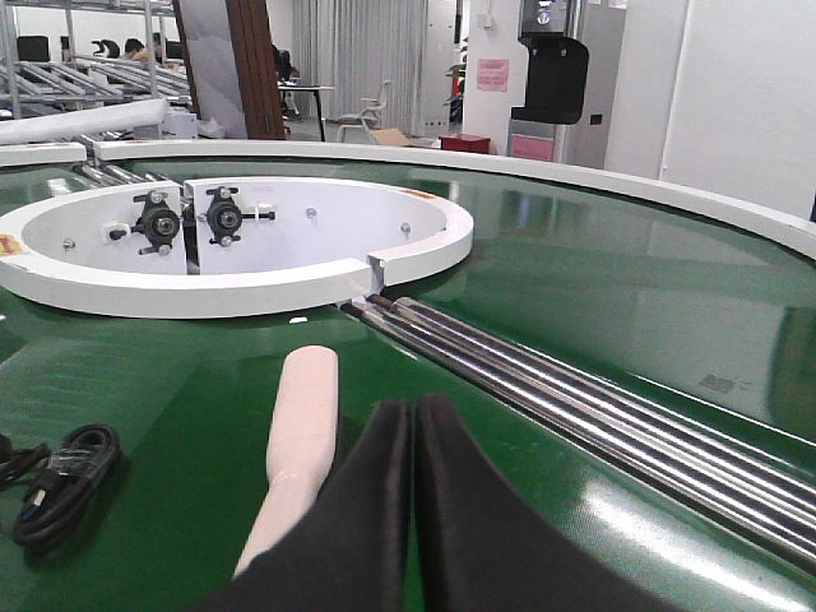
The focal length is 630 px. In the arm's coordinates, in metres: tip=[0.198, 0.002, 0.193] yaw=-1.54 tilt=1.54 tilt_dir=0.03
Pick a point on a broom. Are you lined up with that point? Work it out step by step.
Broom: at (302, 421)
Spot straight below the gripper: below the image
Error right in the image ≈ -0.051 m
Error up in the image ≈ 0.203 m
Image right, in the arm's axes = (cos(yaw), sin(yaw)) = (cos(-1.54), sin(-1.54)) = (0.031, -1.000)
Image up, in the arm's axes = (-sin(yaw), cos(yaw)) = (1.000, 0.031)
Move = error right × image right + error up × image up = -0.051 × (0.031, -1.000) + 0.203 × (1.000, 0.031) = (0.201, 0.057) m
Target = tip + move = (0.198, 0.002) + (0.201, 0.057) = (0.399, 0.059) m
Distance to move = √(0.201² + 0.057²) = 0.209 m
Lined up (within 0.02 m)? 0.209 ≥ 0.02, so no
